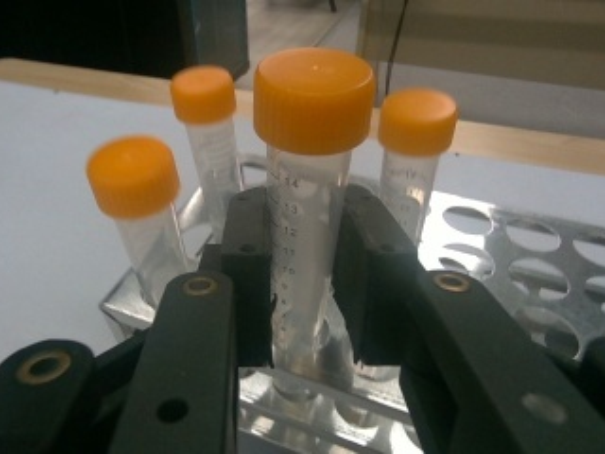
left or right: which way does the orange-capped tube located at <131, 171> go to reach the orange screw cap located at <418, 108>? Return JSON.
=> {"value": "right"}
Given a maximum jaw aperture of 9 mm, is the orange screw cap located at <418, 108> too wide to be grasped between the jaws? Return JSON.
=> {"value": true}
